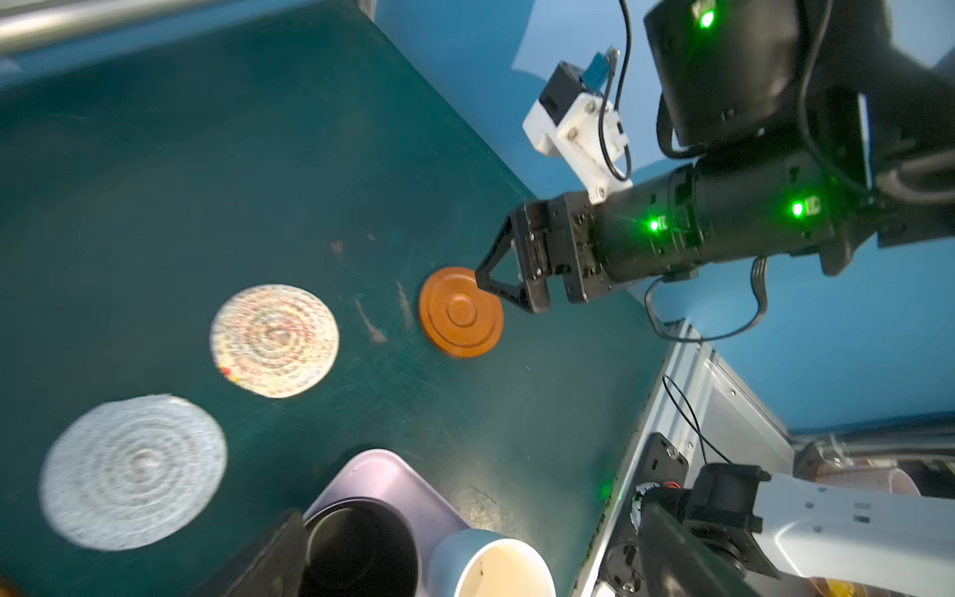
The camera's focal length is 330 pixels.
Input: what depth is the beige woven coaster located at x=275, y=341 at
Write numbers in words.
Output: thirty-two centimetres
